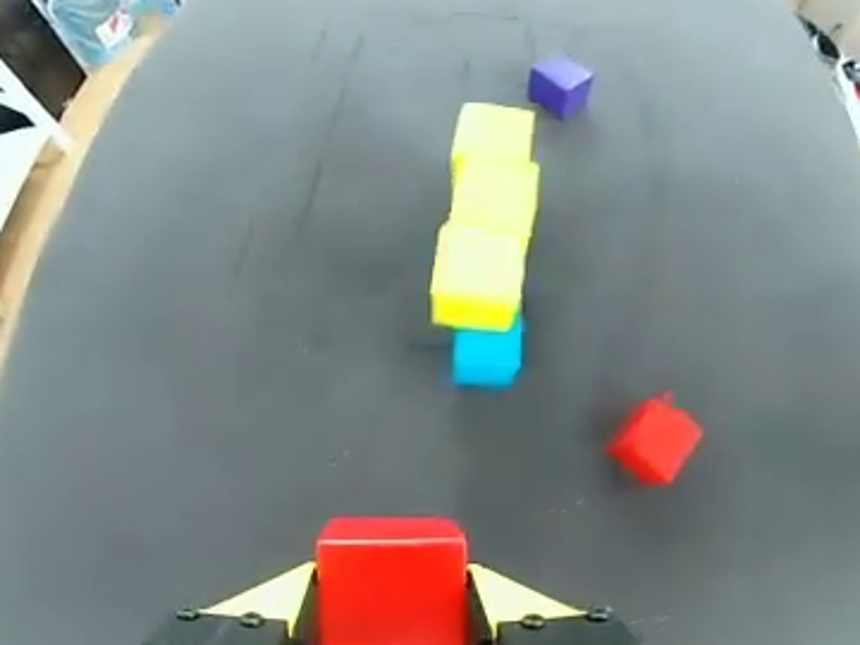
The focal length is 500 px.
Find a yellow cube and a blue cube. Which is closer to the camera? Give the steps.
Yellow cube: at (476, 273), depth: about 17.6 cm
Blue cube: at (488, 357), depth: about 22.8 cm
Compare the depths: 17.6 < 22.8
Answer: yellow cube
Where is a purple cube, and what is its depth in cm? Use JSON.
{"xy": [562, 82], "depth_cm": 26.7}
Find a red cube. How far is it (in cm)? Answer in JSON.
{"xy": [658, 440], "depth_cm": 21.2}
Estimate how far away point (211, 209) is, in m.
0.302
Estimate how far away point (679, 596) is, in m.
0.218
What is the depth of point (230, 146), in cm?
31.4
